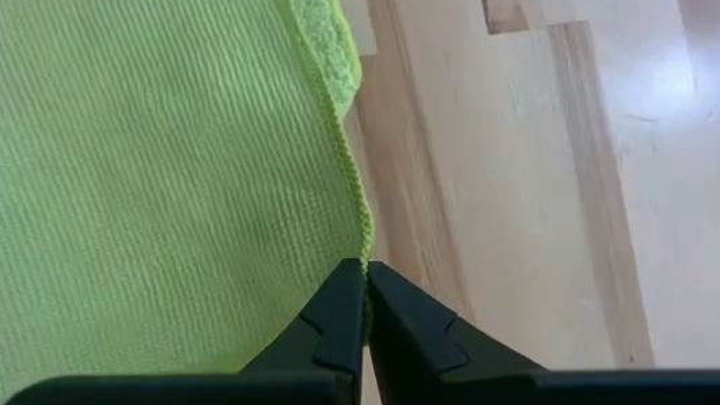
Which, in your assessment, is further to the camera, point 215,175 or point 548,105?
point 548,105

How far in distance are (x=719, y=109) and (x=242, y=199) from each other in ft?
0.646

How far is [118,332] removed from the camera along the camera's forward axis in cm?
12.4

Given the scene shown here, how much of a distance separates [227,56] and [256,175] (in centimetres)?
3.7

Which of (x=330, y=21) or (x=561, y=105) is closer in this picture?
(x=330, y=21)

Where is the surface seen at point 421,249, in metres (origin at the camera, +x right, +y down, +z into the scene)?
(0.021, 0.017, 0.158)

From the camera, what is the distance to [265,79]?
13.4 cm

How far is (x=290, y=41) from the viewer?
136mm

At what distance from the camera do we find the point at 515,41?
0.169m

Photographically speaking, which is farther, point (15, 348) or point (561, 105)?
point (561, 105)

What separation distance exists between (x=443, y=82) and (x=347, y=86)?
4.0cm

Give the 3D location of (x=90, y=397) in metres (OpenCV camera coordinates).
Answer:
(-0.021, 0.015, 0.032)

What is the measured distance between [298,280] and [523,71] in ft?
0.373

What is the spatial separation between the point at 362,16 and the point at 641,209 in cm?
13.3

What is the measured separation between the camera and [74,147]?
12.3 centimetres

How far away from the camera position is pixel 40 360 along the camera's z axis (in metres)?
0.118

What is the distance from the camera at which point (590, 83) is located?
0.177 m

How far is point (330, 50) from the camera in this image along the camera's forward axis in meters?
0.140

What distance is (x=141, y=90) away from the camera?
0.418ft

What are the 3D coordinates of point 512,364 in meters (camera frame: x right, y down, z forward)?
(0.021, 0.022, 0.062)

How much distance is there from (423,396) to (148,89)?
0.114 meters
